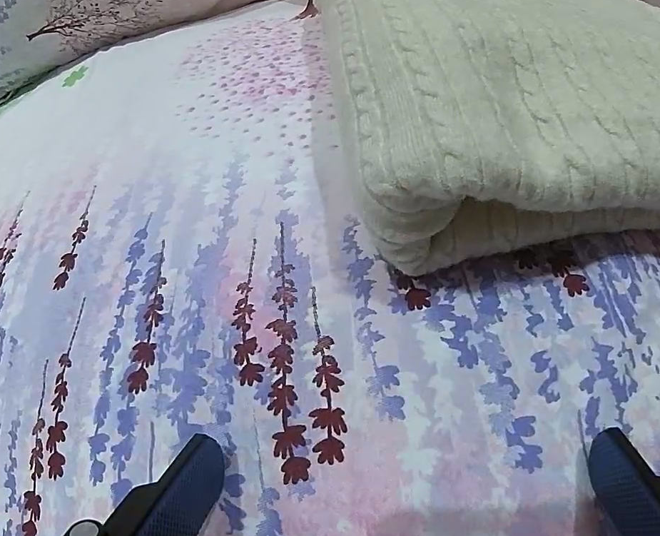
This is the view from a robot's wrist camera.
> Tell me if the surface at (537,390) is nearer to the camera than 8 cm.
no
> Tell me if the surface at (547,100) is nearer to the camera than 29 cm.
yes
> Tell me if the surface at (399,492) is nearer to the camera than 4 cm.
no
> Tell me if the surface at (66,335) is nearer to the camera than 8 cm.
no
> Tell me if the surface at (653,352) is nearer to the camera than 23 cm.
yes
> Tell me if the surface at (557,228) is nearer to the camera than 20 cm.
yes
